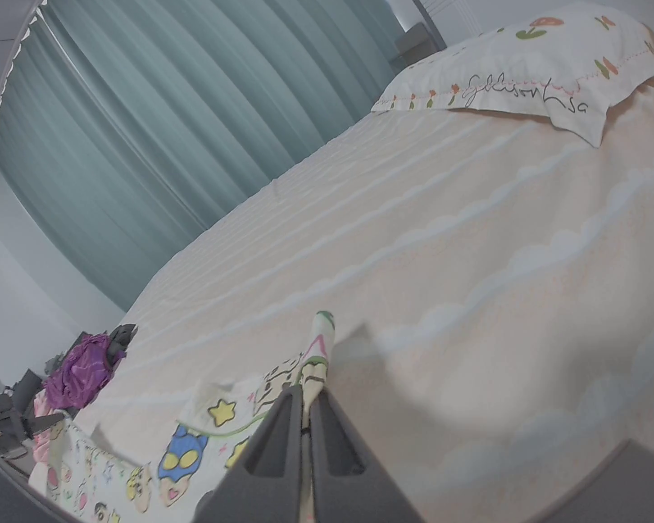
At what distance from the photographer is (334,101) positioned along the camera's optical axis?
3.574 ft

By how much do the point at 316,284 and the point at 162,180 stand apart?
1543 mm

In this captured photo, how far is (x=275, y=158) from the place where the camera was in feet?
4.031

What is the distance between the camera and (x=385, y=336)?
0.430 feet

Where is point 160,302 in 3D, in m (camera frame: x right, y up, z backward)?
(-0.498, -0.122, -0.588)

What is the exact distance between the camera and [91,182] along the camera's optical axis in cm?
114.8

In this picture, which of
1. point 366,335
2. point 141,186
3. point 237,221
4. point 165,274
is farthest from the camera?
point 141,186

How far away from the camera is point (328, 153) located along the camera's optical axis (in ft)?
2.278

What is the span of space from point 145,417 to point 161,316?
32.0 cm

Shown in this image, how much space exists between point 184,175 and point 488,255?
155.4 centimetres

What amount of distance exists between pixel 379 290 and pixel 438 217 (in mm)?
80

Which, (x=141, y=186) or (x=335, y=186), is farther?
(x=141, y=186)

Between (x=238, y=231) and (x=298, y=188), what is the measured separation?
0.668 feet

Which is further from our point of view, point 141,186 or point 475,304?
point 141,186

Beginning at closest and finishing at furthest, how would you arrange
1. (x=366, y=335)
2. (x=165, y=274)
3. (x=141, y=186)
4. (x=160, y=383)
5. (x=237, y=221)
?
(x=366, y=335) < (x=160, y=383) < (x=237, y=221) < (x=165, y=274) < (x=141, y=186)

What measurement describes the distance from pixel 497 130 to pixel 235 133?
1.278 m

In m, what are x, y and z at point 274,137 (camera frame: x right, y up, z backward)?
(-0.272, 0.683, -1.166)

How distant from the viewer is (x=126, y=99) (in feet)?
2.994

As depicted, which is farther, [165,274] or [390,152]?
[165,274]

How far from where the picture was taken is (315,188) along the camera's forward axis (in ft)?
1.515

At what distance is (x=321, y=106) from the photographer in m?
1.099

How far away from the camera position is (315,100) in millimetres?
1081

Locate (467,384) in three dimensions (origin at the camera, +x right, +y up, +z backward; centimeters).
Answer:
(6.3, -5.2, -8.7)
